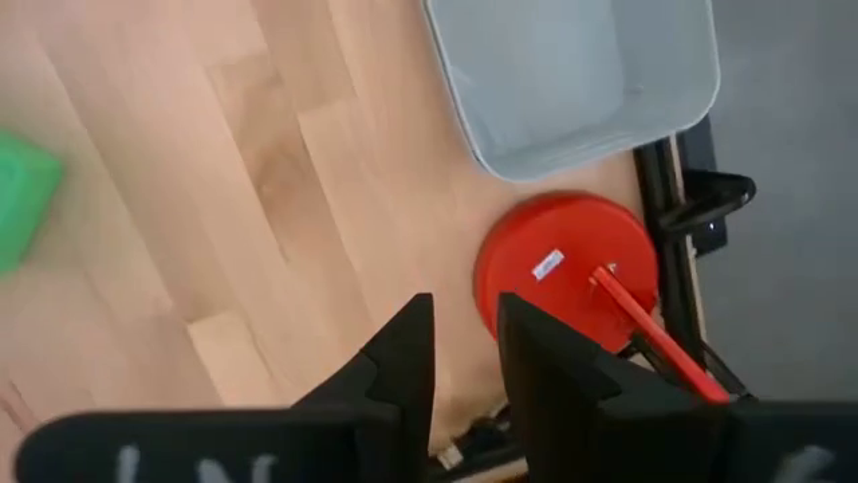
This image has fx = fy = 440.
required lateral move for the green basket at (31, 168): left
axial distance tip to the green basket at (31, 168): 0.18 m
